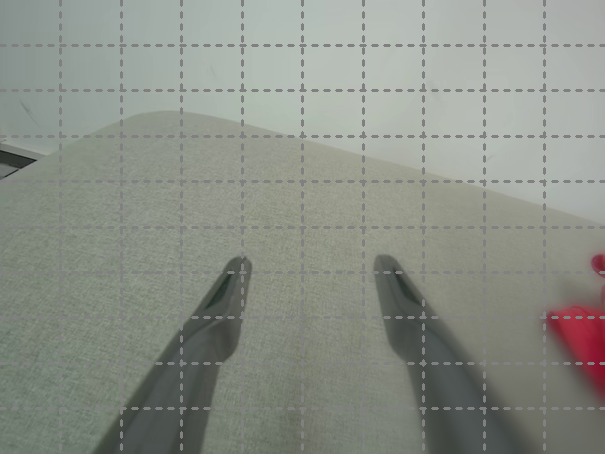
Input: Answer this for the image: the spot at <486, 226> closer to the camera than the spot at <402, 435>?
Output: no
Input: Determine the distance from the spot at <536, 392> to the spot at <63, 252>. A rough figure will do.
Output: 30 cm
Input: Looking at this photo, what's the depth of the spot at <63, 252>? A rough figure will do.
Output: 20 cm
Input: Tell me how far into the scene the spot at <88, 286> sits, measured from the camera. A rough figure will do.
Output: 18 cm
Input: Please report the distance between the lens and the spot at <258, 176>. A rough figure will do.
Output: 31 cm
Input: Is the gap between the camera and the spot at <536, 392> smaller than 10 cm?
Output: no
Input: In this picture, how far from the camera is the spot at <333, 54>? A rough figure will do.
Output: 55 cm
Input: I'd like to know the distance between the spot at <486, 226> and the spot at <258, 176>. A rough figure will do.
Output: 24 cm
